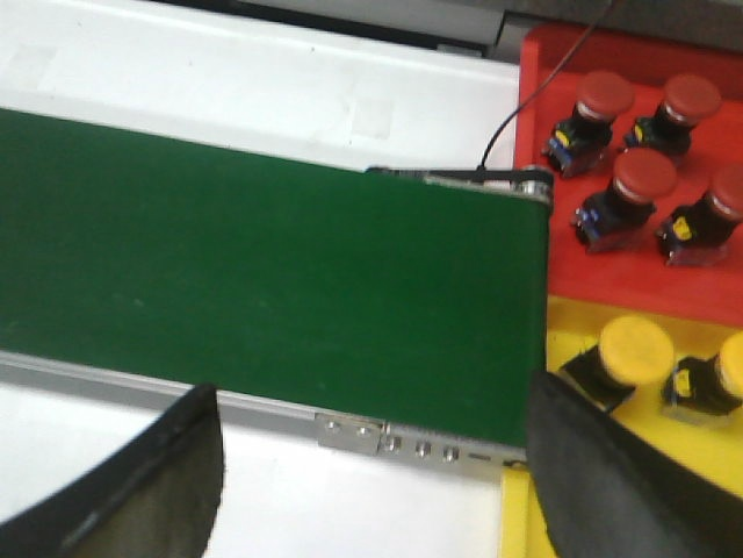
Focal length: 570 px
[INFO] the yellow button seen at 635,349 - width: 4 cm.
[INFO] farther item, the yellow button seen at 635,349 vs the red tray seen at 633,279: The red tray.
